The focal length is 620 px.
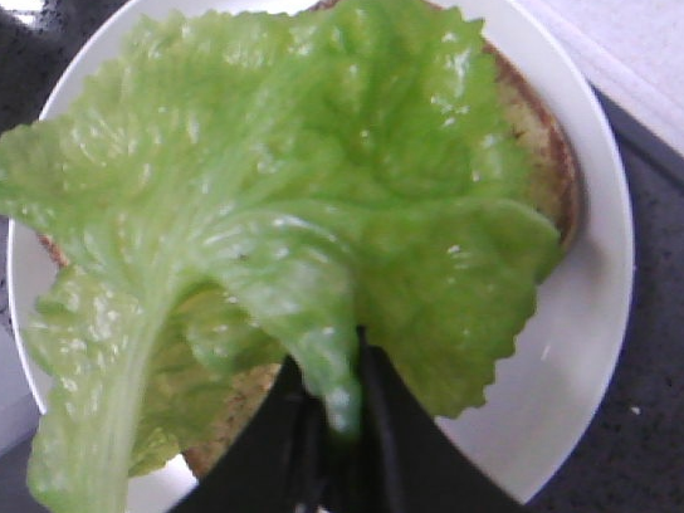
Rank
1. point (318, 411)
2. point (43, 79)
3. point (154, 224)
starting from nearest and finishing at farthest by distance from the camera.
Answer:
point (318, 411), point (154, 224), point (43, 79)

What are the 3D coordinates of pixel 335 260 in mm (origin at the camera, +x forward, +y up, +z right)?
(107, -1, -1)

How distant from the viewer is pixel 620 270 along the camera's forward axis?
163 millimetres

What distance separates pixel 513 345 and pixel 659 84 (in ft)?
0.315

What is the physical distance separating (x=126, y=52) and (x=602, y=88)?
0.129 meters

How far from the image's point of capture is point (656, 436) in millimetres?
180

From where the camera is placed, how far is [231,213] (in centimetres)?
11.0

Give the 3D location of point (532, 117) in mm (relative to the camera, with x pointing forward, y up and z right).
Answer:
(165, 37, 51)

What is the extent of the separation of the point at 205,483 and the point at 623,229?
12.9 cm

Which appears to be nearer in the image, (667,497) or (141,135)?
(141,135)

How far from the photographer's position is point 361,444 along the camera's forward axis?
8.2cm

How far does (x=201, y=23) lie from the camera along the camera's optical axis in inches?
4.99

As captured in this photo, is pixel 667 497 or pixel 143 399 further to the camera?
pixel 667 497

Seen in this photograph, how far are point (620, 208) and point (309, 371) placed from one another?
10.2cm

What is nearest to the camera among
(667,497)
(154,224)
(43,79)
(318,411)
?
(318,411)

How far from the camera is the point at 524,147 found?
0.539ft

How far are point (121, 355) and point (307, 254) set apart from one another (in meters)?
0.043

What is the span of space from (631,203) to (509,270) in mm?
75

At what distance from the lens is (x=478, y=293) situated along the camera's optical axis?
0.125m

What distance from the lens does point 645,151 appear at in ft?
0.577

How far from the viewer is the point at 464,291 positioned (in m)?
0.124

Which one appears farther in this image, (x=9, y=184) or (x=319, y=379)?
(x=9, y=184)

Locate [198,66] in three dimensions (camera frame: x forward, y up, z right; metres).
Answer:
(0.124, 0.039, -0.029)
